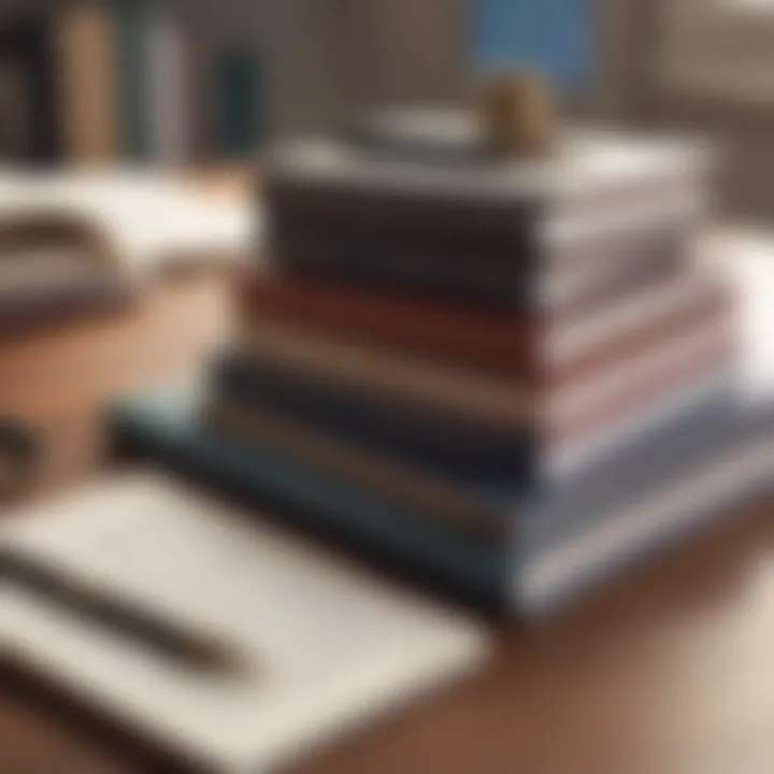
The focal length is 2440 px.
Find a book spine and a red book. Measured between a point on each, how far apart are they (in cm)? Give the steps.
Book spine: pixel (377, 420), depth ≈ 117.5 cm
Red book: pixel (492, 329), depth ≈ 113.6 cm
Offset in the image plane ≈ 6.9 cm
Depth offset = 117.5 - 113.6 = 3.9 cm
Straight-line distance = √(offset in the image plane² + depth offset²) = √(6.9² + 3.9²) = 7.9 cm
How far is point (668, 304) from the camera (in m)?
1.203
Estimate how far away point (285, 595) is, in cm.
110.6
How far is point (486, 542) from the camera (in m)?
1.111
